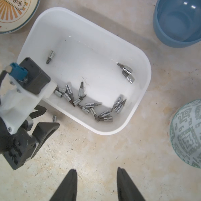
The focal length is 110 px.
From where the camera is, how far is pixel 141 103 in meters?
0.269

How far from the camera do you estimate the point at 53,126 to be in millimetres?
214

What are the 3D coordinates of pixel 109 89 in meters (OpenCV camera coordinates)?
(0.023, -0.024, 0.275)

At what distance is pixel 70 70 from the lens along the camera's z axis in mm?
284

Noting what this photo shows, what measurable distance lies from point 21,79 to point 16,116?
1.99 inches

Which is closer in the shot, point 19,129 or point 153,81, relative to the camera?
point 19,129

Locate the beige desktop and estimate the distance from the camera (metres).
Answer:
(112, 152), 0.268 metres

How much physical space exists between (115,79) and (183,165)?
241 mm

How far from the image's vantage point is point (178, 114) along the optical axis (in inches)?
9.69

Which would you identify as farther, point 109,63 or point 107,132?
point 109,63

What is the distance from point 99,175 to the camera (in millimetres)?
267

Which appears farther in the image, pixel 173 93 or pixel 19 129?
pixel 173 93

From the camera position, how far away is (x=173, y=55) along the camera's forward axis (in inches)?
10.60

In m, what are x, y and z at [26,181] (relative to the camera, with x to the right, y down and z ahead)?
(-0.194, 0.196, 0.279)

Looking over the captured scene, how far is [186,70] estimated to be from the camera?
0.872ft

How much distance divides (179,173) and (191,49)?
0.265 m

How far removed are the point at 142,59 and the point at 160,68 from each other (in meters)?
0.079

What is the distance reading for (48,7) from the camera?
0.968 feet

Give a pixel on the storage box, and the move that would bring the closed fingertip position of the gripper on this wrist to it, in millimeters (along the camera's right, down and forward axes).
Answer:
(149, 74), offset (88, -97, 113)
